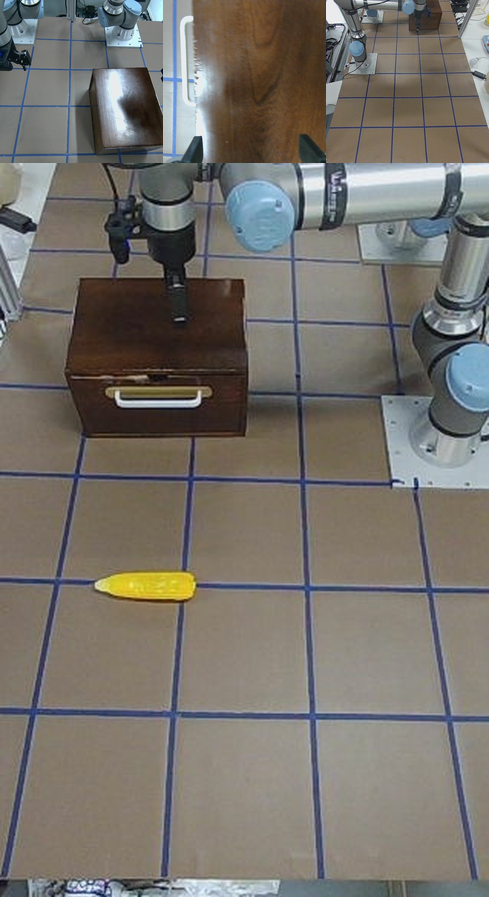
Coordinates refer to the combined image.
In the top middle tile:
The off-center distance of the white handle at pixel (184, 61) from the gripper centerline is 16.7 centimeters left.
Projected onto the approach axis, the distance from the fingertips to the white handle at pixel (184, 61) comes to 30.3 centimeters.
